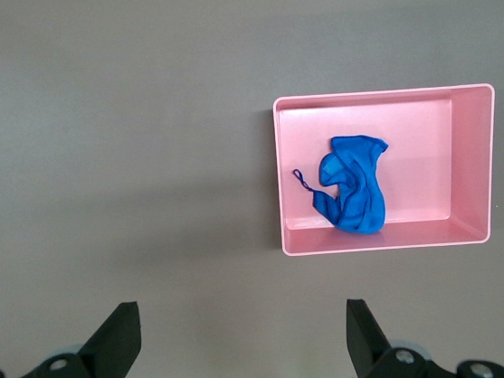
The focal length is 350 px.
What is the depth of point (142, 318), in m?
0.676
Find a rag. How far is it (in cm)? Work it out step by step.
Position in the image: (356, 192)
Opposite edges: (338, 228), (341, 137)
Size in the image = sqrt((341 - 338)**2 + (228 - 137)**2) = 91 px
Real size ~ 15.8 cm
Depth = focal length * real size / size in the image = 350 * 15.8 / 91 = 60.8 cm
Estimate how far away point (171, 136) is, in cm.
61.7
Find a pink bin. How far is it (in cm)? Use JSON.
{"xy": [467, 178], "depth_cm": 57.5}
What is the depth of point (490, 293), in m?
0.655
